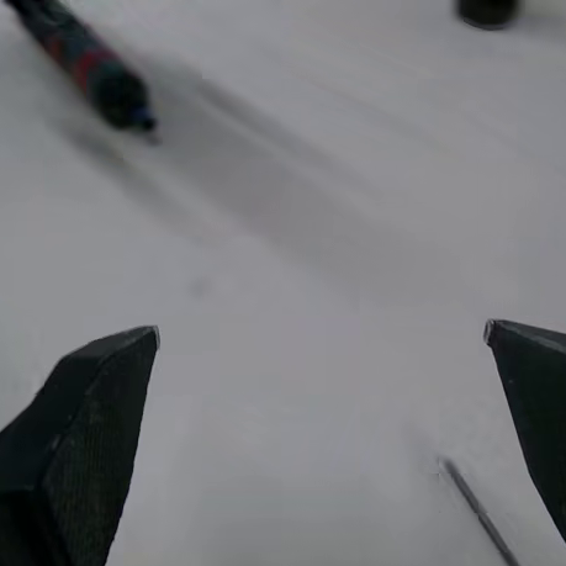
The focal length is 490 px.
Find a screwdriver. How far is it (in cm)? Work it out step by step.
Position in the image: (90, 68)
Edge pixels: (68, 75), (103, 43)
Size in the image = sqrt((103 - 68)^2 + (75 - 43)^2) = 47 px
True size ≈ 2.8 cm
Depth = focal length * true size / size in the image = 490 * 2.8 / 47 = 29.2 cm
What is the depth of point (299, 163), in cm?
29.6
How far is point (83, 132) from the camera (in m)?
0.296
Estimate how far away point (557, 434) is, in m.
0.077
